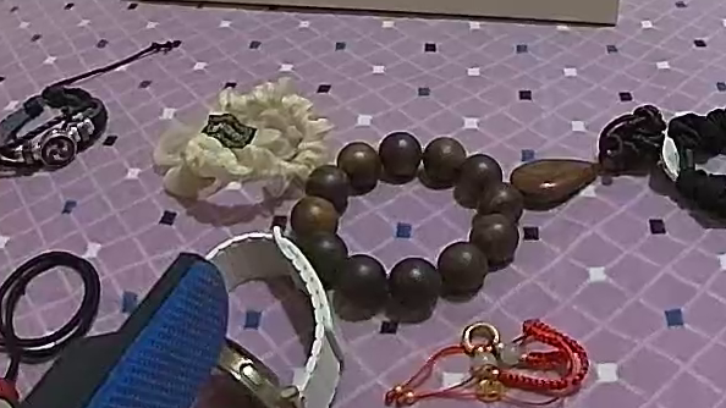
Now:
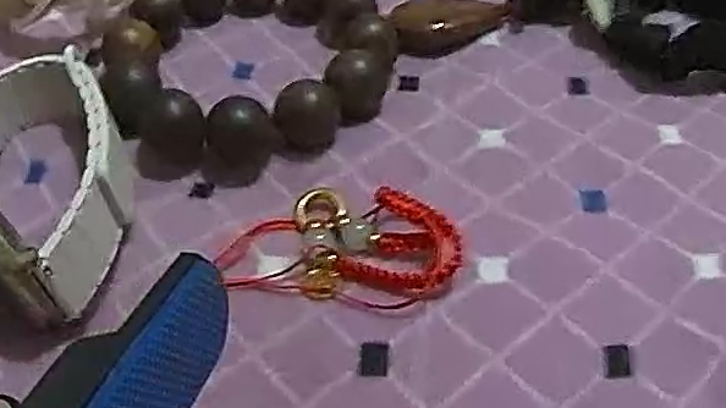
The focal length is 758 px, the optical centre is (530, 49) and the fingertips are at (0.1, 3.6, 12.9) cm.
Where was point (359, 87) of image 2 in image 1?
[499, 244]
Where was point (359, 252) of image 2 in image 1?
[513, 366]
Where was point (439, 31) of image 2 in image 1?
[549, 189]
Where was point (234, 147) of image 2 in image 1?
[412, 296]
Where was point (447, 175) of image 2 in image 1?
[569, 305]
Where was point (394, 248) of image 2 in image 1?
[538, 363]
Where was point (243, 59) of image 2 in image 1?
[402, 220]
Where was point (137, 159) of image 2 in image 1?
[334, 305]
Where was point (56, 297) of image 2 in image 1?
out of view
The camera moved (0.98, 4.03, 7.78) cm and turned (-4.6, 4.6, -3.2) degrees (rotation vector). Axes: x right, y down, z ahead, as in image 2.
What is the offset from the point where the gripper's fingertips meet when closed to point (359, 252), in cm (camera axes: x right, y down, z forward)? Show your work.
In image 1: (513, 366)
Lens distortion: large, but it has little effect on this depth
Corrected for the turn = (513, 366) rotated by (4.6, -4.6, 3.2) degrees = (438, 295)
Parallax in x = 438 − 359 = 79 px
Pixels from centre = 438 − 530 = -92 px
Depth = (focal length × move right − pixels from centre × move ahead) / parallax = (758 × 0.98 − (-92) × 7.78) / 79 = (742.84 − (-715.76)) / 79 = 1458.6 / 79 = 18.5 cm
Right of the camera ≈ -4.4 cm
Down from the camera ≈ 5.2 cm
From the fingertips = (right, down, depth) − fingertips = (-4.4, 5.2, 18.5) − (0.1, 3.6, 12.9) = (-4.5, 1.6, 5.6) cm
Would the fingertips close on that exact spot? no
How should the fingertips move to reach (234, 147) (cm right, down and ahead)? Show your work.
In image 1: (412, 296)
Lens distortion: too large to triangulate
Estimated depth ≈ 18.9 cm
Right of the camera ≈ -7.9 cm
Down from the camera ≈ 2.6 cm
From the fingertips = (right, down, depth) − fingertips = (-7.9, 2.6, 18.9) − (0.1, 3.6, 12.9) = (-8.0, -1.0, 6.0) cm
Would the fingertips close on that exact spot? no
